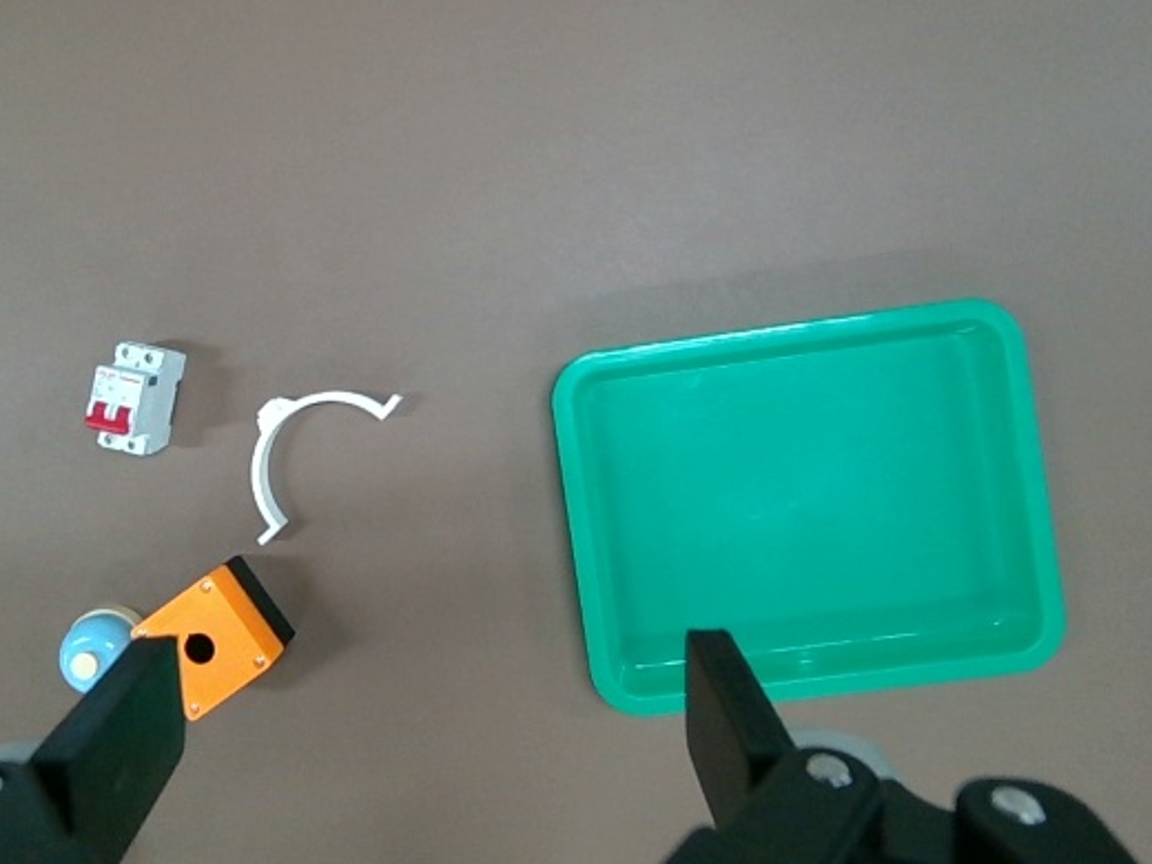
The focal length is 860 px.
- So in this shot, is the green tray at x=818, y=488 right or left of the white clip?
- Right.
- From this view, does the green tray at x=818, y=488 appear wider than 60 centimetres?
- No.
